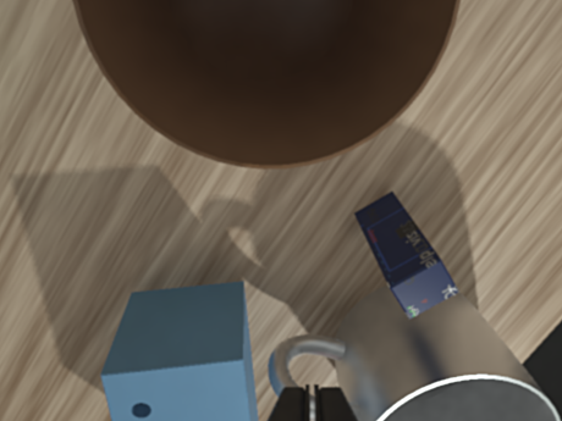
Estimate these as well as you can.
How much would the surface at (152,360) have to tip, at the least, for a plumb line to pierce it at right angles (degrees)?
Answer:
approx. 90°
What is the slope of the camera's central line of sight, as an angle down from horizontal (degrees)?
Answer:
approx. 65°
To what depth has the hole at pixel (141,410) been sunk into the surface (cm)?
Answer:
approx. 0.7 cm
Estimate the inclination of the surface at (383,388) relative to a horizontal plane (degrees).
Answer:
approx. 90°
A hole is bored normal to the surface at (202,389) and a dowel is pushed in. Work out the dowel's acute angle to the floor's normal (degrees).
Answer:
approx. 0°
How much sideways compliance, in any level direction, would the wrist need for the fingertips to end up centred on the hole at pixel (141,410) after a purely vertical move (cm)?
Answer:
approx. 9.6 cm
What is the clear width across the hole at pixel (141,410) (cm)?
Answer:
approx. 0.8 cm
